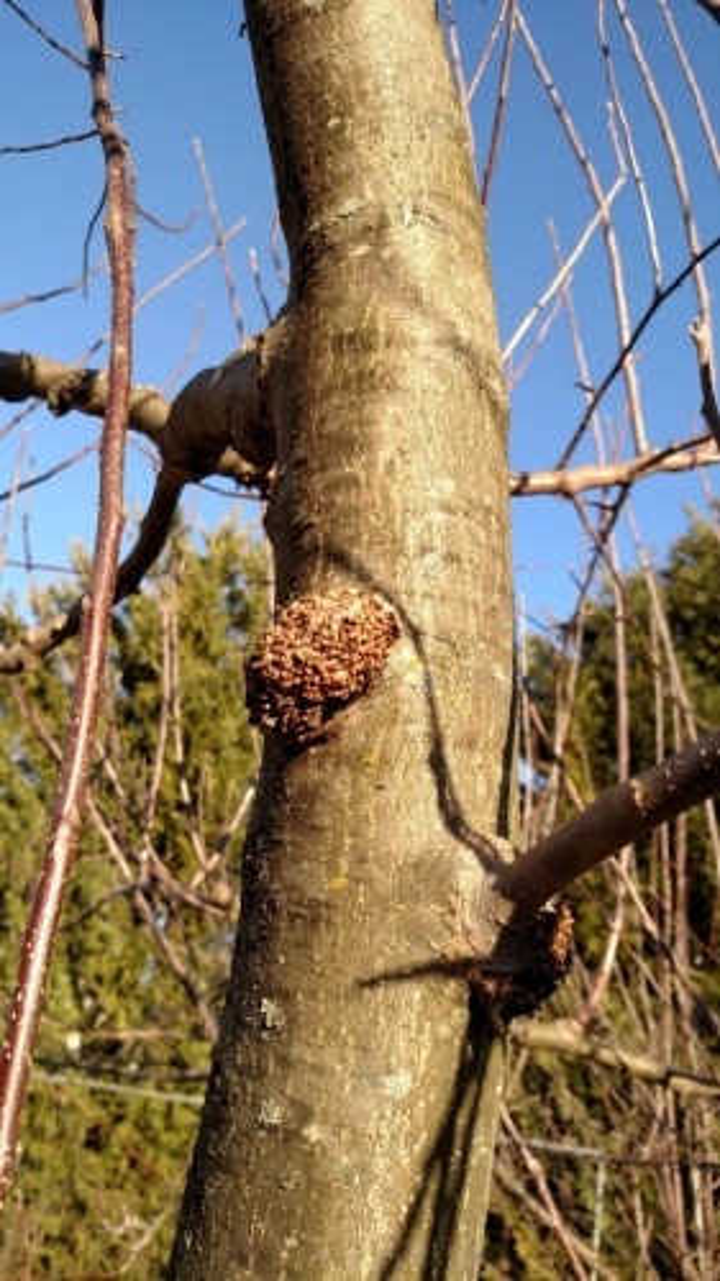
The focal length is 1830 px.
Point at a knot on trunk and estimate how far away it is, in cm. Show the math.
Pixel: (319, 662)
Edges: (262, 728), (375, 598)
Size in the image = √((375 - 262)² + (728 - 598)²) = 172 px
Real size ≈ 4.4 cm
Depth = focal length · real size / size in the image = 1830 · 4.4 / 172 = 46.8 cm
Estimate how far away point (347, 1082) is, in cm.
43.7
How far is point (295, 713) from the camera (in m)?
0.47
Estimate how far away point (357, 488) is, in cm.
47.7
